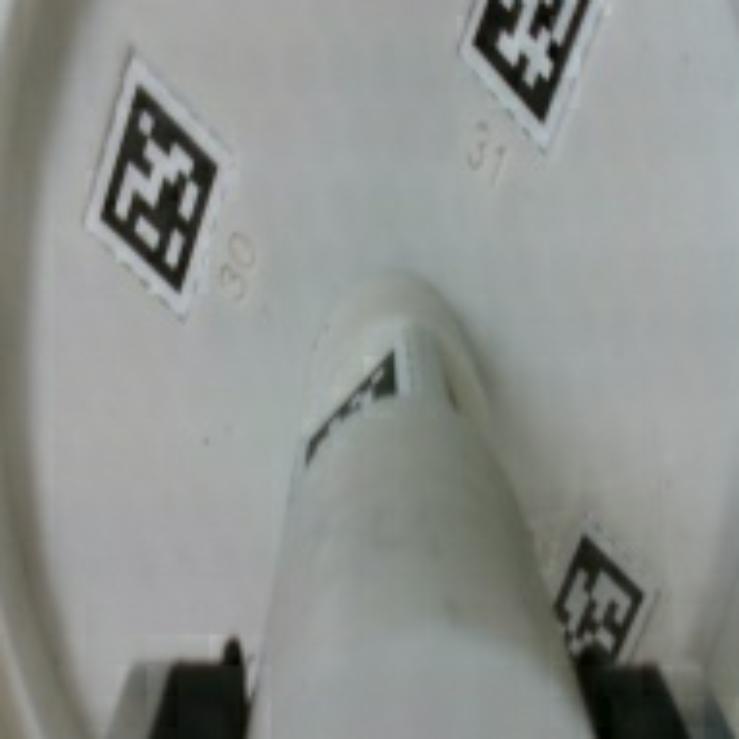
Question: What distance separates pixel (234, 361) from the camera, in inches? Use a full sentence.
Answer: Seen from the camera, pixel (234, 361) lies at a depth of 5.9 in.

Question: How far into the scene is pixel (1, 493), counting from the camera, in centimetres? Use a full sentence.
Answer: Pixel (1, 493) lies at roughly 14.8 cm from the camera.

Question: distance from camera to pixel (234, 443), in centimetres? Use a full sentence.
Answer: The depth of pixel (234, 443) is 15.3 cm.

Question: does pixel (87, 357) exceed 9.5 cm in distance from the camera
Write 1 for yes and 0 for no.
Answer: 1

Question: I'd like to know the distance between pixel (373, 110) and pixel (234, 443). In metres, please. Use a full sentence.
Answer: From pixel (373, 110) to pixel (234, 443) it is 0.058 m.

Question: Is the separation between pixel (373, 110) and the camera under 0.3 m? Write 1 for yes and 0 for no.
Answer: 1

